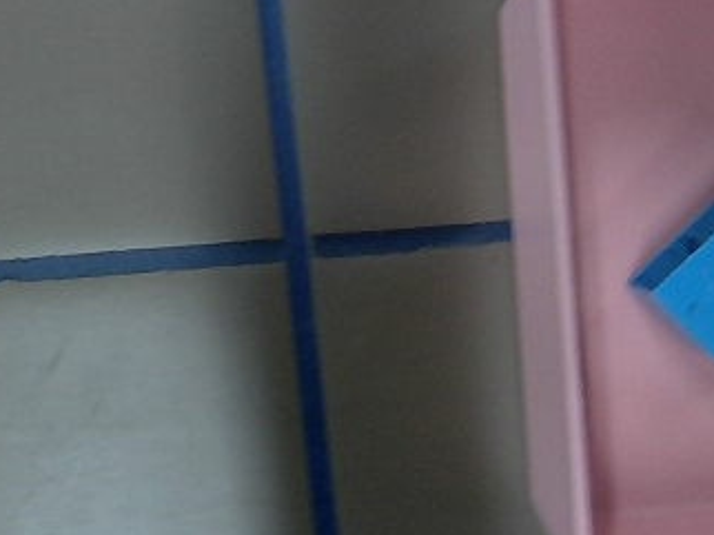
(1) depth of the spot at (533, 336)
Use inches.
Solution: 16.3in, roughly.
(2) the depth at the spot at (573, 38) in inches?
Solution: 16.7in from the camera.
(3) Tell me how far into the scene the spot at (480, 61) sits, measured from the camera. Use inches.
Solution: Roughly 16.9in from the viewpoint.
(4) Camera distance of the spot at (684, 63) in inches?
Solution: Approximately 16.9in.
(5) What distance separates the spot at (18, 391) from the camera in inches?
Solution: Close to 17.4in.
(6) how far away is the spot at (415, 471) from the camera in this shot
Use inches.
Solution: Depth: 18.1in.
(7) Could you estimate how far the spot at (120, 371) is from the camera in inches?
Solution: The depth is 17.5in.
